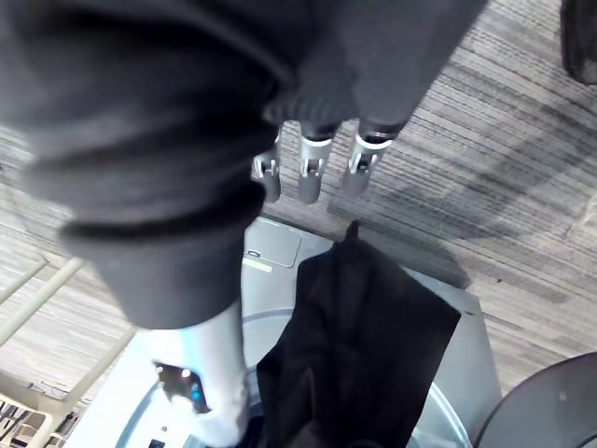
As for point (584,280) and point (451,413), the farther away is point (584,280).
As for point (476,186) and point (437,259), the farther away is point (437,259).
As for point (535,173) and point (557,420), the farther away is point (535,173).
A string stretched from point (476,186) to the pale grey washing machine seen at (275,256) would measure 0.34 m.
The camera's distance to the pale grey washing machine seen at (275,256) comes out to 0.49 m.
A string stretched from point (557,420) to point (451,413) would measure 0.12 m.
The camera sees point (587,146) at a depth of 0.36 m.
